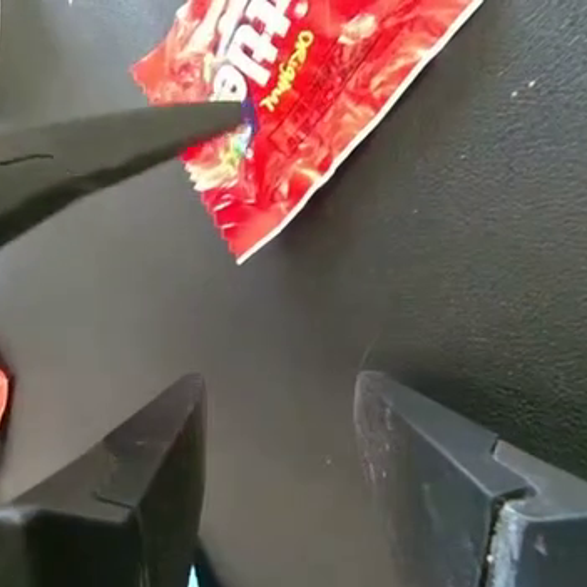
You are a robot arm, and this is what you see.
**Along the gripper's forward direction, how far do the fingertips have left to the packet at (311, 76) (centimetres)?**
2.8 cm or so.

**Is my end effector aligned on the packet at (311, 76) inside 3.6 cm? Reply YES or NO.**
NO

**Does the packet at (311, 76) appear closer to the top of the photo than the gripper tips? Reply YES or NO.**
YES.

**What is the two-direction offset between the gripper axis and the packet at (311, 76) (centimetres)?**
The gripper should go 0.5 cm right and 6.0 cm up.

